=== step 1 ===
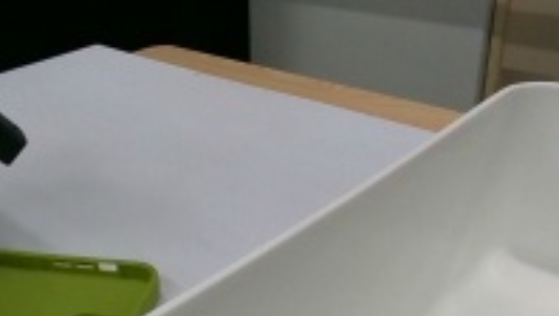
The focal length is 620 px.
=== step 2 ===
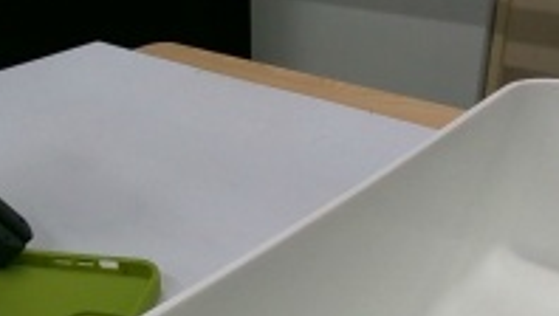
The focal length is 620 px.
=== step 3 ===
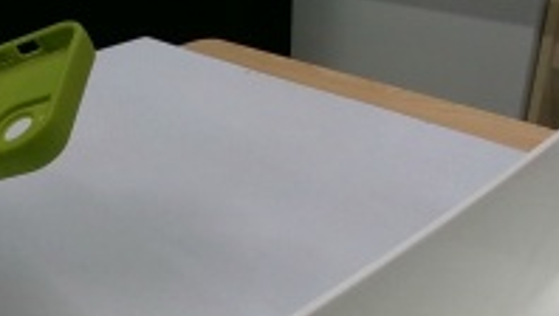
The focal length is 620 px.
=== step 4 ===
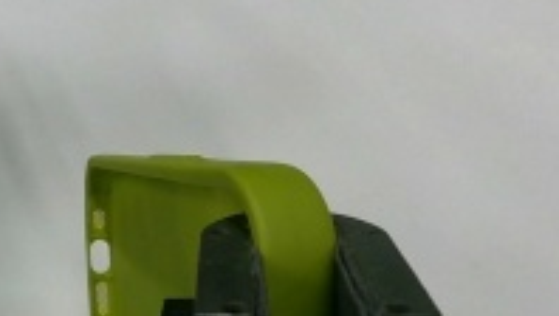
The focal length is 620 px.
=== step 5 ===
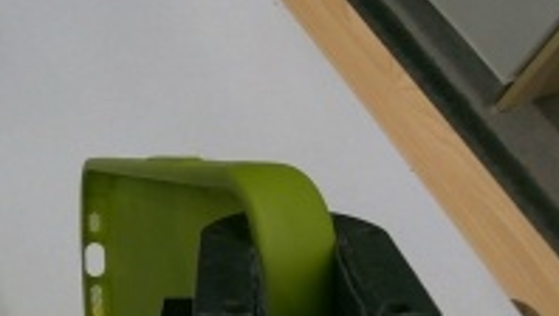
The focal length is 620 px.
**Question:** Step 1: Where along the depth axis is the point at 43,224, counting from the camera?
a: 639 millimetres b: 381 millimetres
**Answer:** b

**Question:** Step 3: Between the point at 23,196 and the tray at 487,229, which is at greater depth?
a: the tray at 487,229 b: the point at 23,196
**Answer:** b

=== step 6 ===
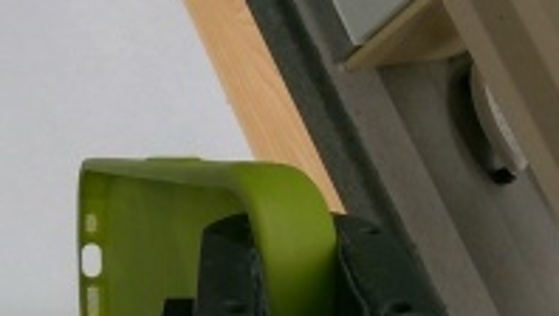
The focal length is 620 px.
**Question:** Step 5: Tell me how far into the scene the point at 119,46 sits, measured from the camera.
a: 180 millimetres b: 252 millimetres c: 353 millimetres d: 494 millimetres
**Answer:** d

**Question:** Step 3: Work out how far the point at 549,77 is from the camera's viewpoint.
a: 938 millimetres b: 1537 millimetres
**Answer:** b

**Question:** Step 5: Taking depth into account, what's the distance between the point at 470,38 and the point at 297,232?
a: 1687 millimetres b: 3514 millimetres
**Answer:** a

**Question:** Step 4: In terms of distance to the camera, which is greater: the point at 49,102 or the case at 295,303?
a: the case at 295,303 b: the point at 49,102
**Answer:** b

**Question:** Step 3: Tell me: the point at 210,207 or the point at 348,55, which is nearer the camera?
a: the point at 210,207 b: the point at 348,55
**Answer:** a

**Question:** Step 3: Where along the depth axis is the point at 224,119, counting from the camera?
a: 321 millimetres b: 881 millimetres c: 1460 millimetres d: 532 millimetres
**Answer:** d

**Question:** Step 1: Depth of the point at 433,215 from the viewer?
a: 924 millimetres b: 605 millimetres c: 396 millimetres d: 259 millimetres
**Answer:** d

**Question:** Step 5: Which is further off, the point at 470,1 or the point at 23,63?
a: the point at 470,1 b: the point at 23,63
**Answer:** a

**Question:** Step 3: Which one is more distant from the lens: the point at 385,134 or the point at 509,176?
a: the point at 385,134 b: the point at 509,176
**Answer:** a

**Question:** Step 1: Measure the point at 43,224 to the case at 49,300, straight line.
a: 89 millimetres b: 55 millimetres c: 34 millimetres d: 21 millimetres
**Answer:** a

